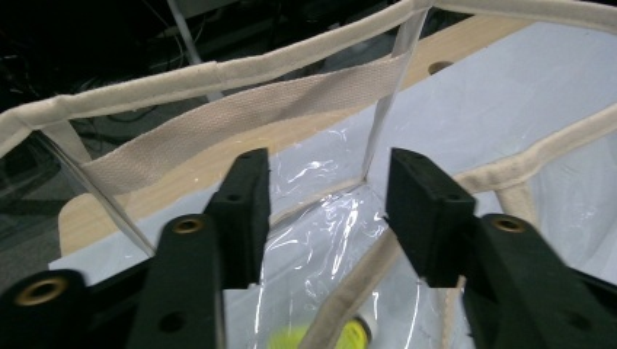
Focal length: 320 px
which one closer to camera, the shuttlecock seen at <352, 335> or the bag seen at <219, 71>? -> the bag
Which of these two is further from the camera: point <447, 34>, point <482, 146>? -> point <447, 34>
Of the two, point <515, 261> and point <64, 101>, which one is farther back? -> point <64, 101>
What is the distance between the camera and point <601, 79>? -> approx. 0.399 meters
